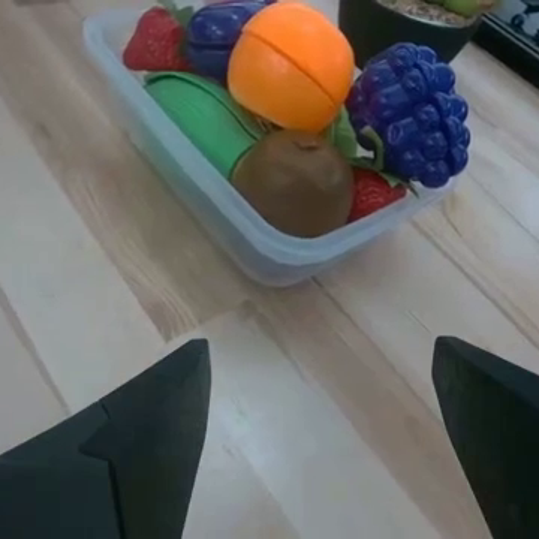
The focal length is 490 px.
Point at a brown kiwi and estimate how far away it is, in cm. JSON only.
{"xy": [294, 171], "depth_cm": 18.5}
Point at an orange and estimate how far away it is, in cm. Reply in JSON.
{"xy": [291, 62], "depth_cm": 18.8}
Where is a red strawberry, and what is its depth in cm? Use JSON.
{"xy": [376, 193], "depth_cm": 20.9}
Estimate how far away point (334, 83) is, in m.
0.20
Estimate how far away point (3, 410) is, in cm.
17.0
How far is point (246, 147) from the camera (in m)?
0.21
